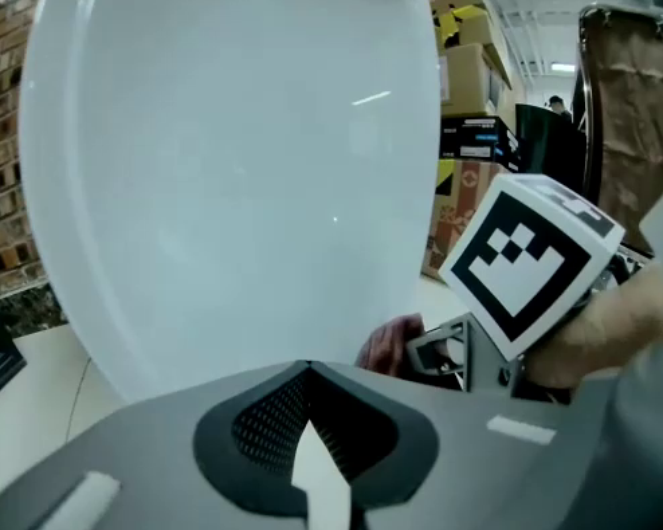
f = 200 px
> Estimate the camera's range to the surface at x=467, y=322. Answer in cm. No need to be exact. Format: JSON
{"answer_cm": 10}
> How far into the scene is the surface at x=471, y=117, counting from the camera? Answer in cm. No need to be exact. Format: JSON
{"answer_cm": 46}
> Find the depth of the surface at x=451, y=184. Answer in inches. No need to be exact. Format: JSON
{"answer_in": 17}
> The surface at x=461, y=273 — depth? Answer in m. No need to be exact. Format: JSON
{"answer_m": 0.10}
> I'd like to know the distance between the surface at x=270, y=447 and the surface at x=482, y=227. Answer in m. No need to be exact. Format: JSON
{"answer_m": 0.14}
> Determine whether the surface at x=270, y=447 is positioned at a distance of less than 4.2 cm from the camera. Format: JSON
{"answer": false}
